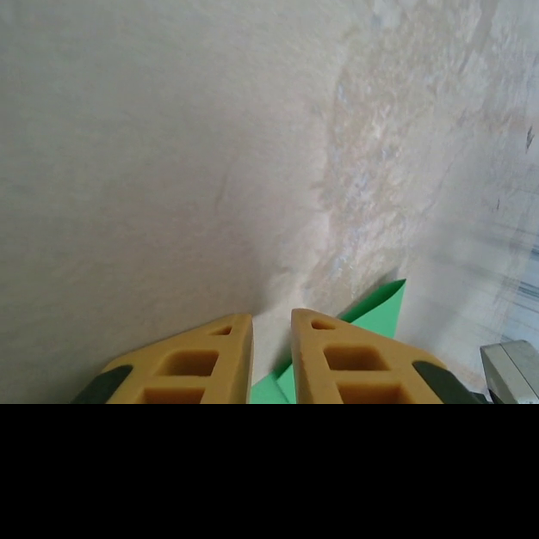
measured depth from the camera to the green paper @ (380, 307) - 5.7 inches
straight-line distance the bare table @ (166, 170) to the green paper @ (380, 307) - 4.7 inches
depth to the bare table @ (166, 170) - 2.5 inches
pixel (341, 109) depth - 3.9 inches
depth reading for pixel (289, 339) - 4.4 inches
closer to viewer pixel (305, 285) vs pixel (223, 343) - pixel (223, 343)
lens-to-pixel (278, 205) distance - 3.6 inches
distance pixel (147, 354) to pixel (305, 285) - 2.2 inches
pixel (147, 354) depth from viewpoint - 2.7 inches
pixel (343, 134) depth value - 4.0 inches
